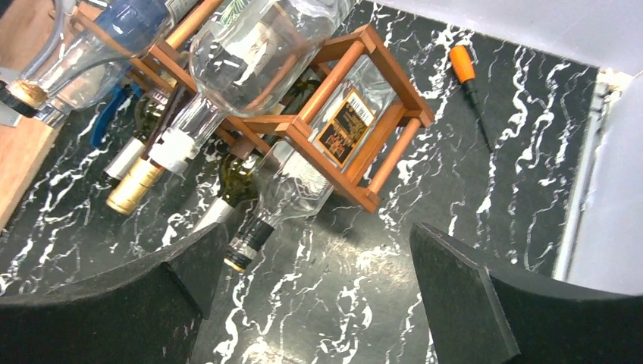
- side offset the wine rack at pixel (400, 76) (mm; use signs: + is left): -81
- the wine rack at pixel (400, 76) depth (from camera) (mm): 323
